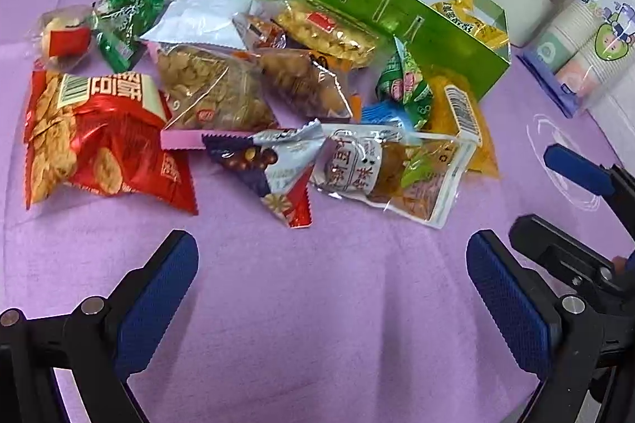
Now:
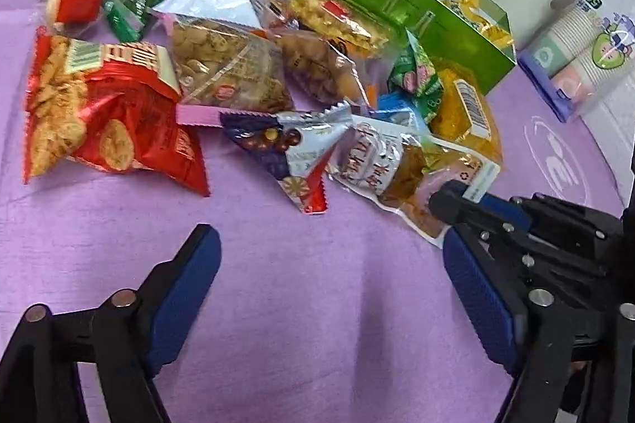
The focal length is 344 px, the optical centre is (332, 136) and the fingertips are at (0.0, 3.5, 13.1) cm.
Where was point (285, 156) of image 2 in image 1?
[265, 174]
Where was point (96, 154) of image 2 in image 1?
[91, 179]
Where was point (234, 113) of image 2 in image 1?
[214, 135]
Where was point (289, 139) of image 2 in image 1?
[266, 158]
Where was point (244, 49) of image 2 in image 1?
[222, 73]
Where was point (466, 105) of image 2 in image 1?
[455, 111]
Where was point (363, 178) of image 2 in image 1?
[349, 183]
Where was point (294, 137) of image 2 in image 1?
[271, 156]
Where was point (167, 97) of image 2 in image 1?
[151, 124]
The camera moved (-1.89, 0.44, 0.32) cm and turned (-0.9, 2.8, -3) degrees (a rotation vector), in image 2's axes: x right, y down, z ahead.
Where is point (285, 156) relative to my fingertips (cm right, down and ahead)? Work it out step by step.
Match in image 1: (265, 174)
Lens distortion: small
Corrected for the turn = (265, 174) rotated by (0.9, -2.8, 3) degrees = (246, 165)
Shift in x = 246 − 285 = -39 px
Pixels from centre = 246 − 332 = -86 px
Depth = (focal length × move right − pixels from centre × move ahead) ÷ shift = (344 × (-1.89) − (-86) × 0.32) ÷ (-39) = (-650.16 − (-27.52)) ÷ (-39) = -622.64 ÷ (-39) = 16.0 cm
Right of the camera = (x − centre x) × depth ÷ focal length = (285 − 332) × 16.0 ÷ 344 = -2.2 cm
Down from the camera = (y − centre y) × depth ÷ focal length = (156 − 136) × 16.0 ÷ 344 = 0.9 cm
Offset = (right, down, depth) − fingertips = (-2.2, 0.9, 16.0) − (0.0, 3.5, 13.1) = (-2.2, -2.6, 2.9) cm
If I closed now, would that point be between the fingertips? no
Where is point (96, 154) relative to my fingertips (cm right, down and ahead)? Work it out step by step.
Match in image 1: (91, 179)
Lens distortion: too large to triangulate
Estimated depth ≈ 12.8 cm
Right of the camera ≈ -10.7 cm
Down from the camera ≈ 0.8 cm
Offset = (right, down, depth) − fingertips = (-10.7, 0.8, 12.8) − (0.0, 3.5, 13.1) = (-10.7, -2.7, -0.3) cm
If I closed now, would that point be between the fingertips? no
